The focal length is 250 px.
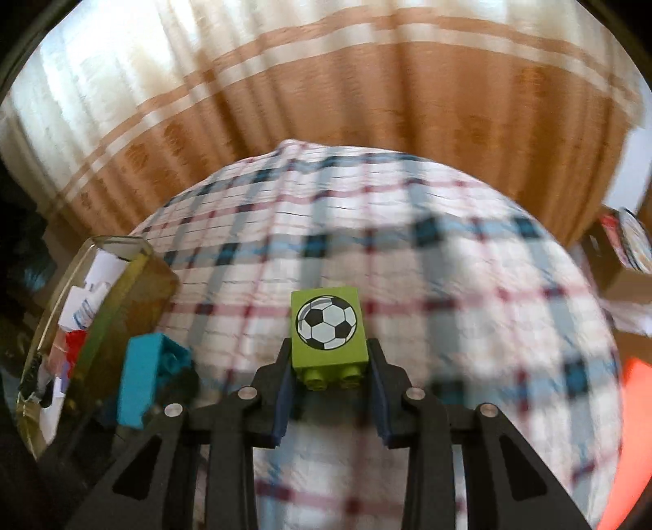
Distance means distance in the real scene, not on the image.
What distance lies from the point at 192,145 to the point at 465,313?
613 mm

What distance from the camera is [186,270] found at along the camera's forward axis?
20.4 centimetres

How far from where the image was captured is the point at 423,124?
1.165ft

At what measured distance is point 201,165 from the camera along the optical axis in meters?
0.501

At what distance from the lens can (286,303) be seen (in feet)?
0.522

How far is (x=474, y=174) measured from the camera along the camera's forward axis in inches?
17.93

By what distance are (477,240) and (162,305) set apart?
0.245m

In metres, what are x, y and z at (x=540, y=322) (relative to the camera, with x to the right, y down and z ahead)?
(0.116, 0.023, 0.099)

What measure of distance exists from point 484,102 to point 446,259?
44.3 centimetres

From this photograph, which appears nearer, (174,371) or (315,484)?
(315,484)

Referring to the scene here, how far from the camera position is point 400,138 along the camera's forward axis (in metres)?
0.388

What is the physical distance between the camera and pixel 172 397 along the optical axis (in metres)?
0.108

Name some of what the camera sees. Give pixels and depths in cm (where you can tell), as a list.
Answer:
- blue brick [140, 376]: 11.3 cm
- cardboard box [615, 263]

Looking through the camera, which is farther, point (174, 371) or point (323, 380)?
point (174, 371)

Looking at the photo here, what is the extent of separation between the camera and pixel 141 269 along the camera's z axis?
155mm

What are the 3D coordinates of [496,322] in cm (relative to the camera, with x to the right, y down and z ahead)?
(8.7, 2.1, 10.7)

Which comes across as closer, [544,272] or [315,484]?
[315,484]

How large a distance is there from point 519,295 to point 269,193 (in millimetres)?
223
